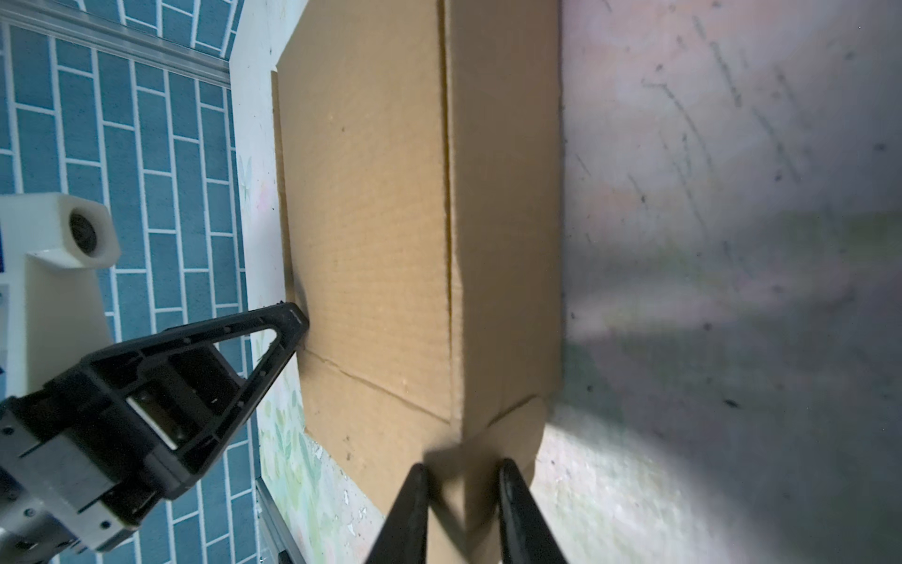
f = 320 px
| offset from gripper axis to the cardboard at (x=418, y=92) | left 0.9cm; up 9.5cm |
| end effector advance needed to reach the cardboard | 3.8cm |
